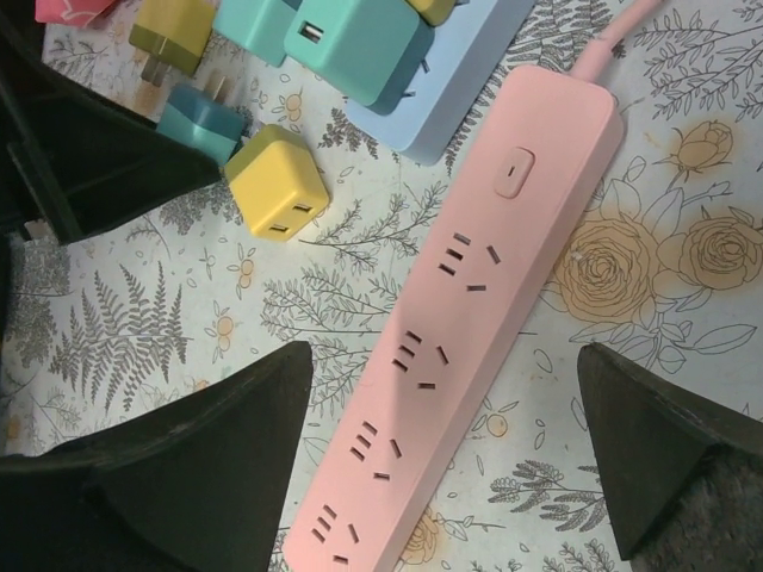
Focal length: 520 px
Operator: Should I tell a person facing the camera to turn to their right from the blue power strip to find the yellow cube at [279, 191]?
Robot: Yes
Operator: Which is nearer to bumping into the bottom border of the picture: the teal plug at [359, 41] or the yellow cube at [279, 191]?
Robot: The yellow cube
Operator: Suppose the yellow cube at [279, 191] slid a tiny bit right within the picture. Would its on-screen distance from the blue power strip grow?
Robot: No
